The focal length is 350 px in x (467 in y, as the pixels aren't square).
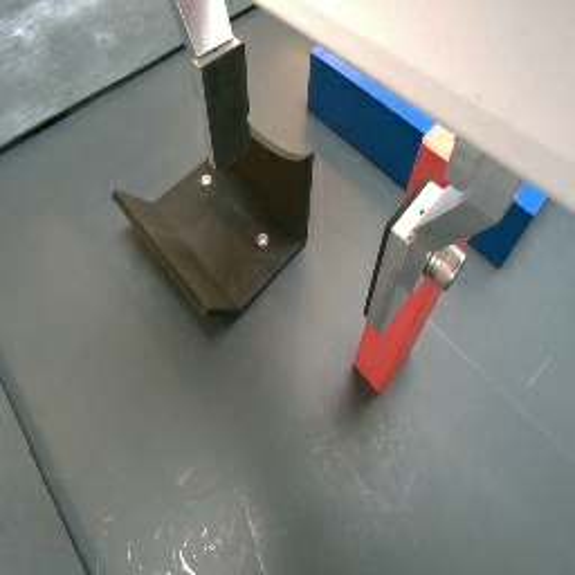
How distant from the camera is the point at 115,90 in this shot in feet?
1.31

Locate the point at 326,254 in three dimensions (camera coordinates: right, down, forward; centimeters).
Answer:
(3.9, -2.1, 30.0)

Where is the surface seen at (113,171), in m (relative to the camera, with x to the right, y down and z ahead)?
(-0.164, -0.085, 0.340)

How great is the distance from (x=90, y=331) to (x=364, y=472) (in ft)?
0.70

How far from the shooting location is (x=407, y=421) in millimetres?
239

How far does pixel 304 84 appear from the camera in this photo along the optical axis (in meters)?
0.41

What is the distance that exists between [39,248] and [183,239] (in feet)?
0.41

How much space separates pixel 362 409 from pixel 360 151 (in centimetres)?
20.3

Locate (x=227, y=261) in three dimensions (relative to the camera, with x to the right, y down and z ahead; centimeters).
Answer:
(-4.3, -1.6, 28.7)

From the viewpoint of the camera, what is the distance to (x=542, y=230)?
314 mm

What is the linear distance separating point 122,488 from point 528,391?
28.2 centimetres

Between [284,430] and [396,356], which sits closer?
[396,356]

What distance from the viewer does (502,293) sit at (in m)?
0.28

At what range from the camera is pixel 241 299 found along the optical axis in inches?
10.70

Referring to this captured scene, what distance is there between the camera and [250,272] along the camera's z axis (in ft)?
0.93

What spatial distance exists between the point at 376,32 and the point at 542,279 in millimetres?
297

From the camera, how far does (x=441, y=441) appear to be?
0.23m

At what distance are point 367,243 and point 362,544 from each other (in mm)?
176

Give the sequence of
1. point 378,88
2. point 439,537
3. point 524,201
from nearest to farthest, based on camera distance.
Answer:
point 439,537
point 524,201
point 378,88

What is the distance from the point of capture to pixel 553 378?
0.25m

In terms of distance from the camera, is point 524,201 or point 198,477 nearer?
point 198,477

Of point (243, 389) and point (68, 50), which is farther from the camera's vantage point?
point (68, 50)

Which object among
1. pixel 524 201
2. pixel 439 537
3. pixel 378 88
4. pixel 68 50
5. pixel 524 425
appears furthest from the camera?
pixel 68 50
